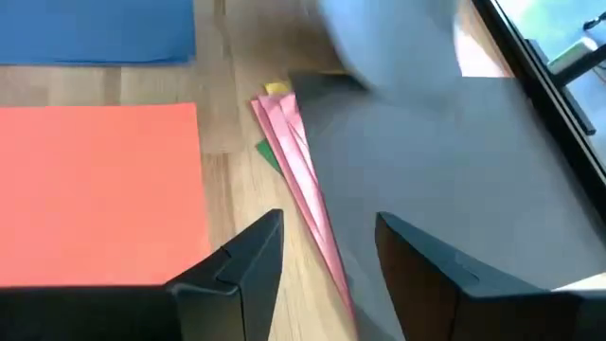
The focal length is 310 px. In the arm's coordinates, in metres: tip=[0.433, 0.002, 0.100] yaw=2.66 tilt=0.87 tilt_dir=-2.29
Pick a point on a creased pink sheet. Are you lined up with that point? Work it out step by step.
Creased pink sheet: at (280, 133)
Spot straight below the gripper: (273, 274)
Offset right in the picture ≈ 0.000 m
Offset up in the picture ≈ 0.112 m
Picture right, in the arm's axes = (cos(yaw), sin(yaw)) = (cos(2.66), sin(2.66)) = (-0.886, 0.463)
Picture up, in the arm's axes = (-sin(yaw), cos(yaw)) = (-0.463, -0.886)
Move = offset right × picture right + offset up × picture up = 0.000 × (-0.886, 0.463) + 0.112 × (-0.463, -0.886) = (-0.052, -0.099) m
Goal = tip + move = (0.433, 0.002) + (-0.052, -0.099) = (0.381, -0.097) m
Length of the move = √((-0.052)² + (-0.099)²) = 0.112 m
Lined up (within 0.02 m)? 0.112 ≥ 0.02, so no
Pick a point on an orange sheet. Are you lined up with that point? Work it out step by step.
Orange sheet: at (104, 224)
Spot straight below the gripper: (273, 274)
Offset right in the picture ≈ -0.110 m
Offset up in the picture ≈ 0.025 m
Picture right, in the arm's axes = (cos(yaw), sin(yaw)) = (cos(2.66), sin(2.66)) = (-0.886, 0.463)
Picture up, in the arm's axes = (-sin(yaw), cos(yaw)) = (-0.463, -0.886)
Move = offset right × picture right + offset up × picture up = -0.110 × (-0.886, 0.463) + 0.025 × (-0.463, -0.886) = (0.086, -0.073) m
Goal = tip + move = (0.433, 0.002) + (0.086, -0.073) = (0.519, -0.071) m
Length of the move = √(0.086² + (-0.073)²) = 0.113 m
Lined up (within 0.02 m)? 0.113 ≥ 0.02, so no
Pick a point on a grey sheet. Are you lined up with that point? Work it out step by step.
Grey sheet: at (457, 166)
Spot straight below the gripper: (273, 274)
Offset right in the picture ≈ 0.176 m
Offset up in the picture ≈ 0.108 m
Picture right, in the arm's axes = (cos(yaw), sin(yaw)) = (cos(2.66), sin(2.66)) = (-0.886, 0.463)
Picture up, in the arm's axes = (-sin(yaw), cos(yaw)) = (-0.463, -0.886)
Move = offset right × picture right + offset up × picture up = 0.176 × (-0.886, 0.463) + 0.108 × (-0.463, -0.886) = (-0.206, -0.014) m
Goal = tip + move = (0.433, 0.002) + (-0.206, -0.014) = (0.227, -0.012) m
Length of the move = √((-0.206)² + (-0.014)²) = 0.206 m
Lined up (within 0.02 m)? 0.206 ≥ 0.02, so no
